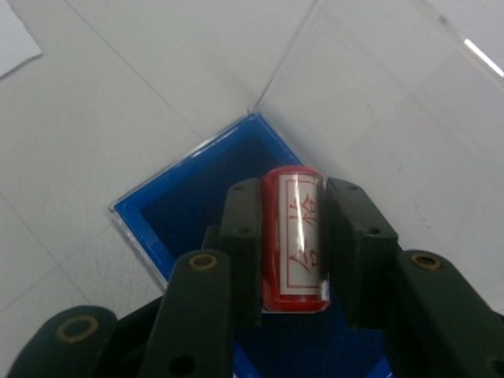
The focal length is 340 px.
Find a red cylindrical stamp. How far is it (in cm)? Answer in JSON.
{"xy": [293, 285], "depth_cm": 8.4}
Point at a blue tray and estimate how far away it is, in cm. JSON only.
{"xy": [303, 345], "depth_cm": 14.5}
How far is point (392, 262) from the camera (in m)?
0.07
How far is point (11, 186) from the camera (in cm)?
16.7
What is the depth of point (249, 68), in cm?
20.1
